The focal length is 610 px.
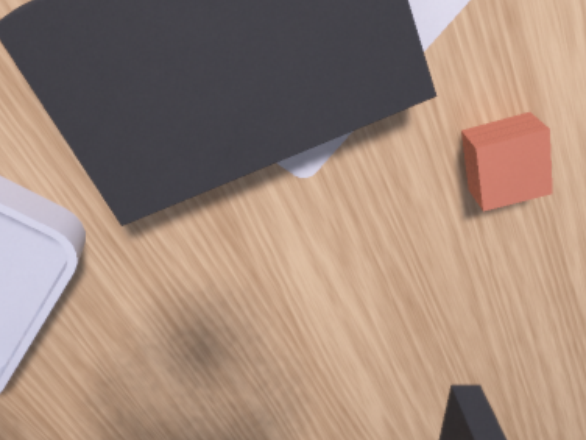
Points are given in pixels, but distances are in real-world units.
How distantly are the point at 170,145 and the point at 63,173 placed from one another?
4.27 inches

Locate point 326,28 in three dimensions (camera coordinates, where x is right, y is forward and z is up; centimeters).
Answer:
(1.8, 34.4, 10.7)

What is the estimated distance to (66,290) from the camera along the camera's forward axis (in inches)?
18.98

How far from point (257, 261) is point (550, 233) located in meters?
0.227

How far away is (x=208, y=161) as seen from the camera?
37.9 cm

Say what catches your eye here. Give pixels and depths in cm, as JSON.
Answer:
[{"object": "box", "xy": [217, 60], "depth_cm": 34.7}, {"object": "block", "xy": [508, 161], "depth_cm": 41.9}]

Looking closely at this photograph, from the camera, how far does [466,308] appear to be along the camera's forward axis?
52.3 cm

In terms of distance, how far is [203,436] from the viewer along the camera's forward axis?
1.911ft

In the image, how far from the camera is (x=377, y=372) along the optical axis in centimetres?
55.4

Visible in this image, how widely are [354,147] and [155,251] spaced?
17.3 centimetres

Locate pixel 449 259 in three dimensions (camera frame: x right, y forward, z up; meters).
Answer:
(0.123, 0.496, -0.032)

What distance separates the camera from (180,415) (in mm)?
566

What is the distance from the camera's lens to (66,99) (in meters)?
0.350

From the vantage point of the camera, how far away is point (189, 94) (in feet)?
1.167
